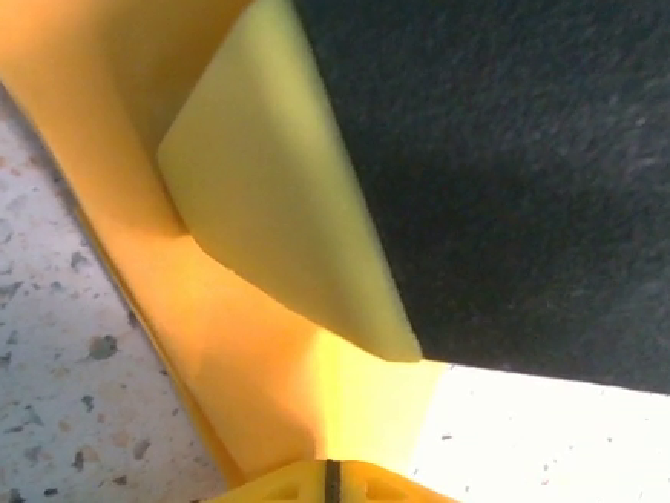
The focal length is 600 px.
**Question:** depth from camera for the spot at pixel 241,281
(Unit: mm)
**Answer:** ~87 mm

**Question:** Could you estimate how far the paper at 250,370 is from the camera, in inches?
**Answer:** ~3.5 in

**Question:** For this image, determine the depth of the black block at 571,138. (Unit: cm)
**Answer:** ~4.4 cm

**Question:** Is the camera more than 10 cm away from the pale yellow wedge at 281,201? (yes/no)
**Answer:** No

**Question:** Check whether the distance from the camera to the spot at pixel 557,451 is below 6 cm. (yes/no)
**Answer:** No

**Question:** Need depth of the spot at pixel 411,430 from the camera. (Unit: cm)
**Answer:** ~10.9 cm

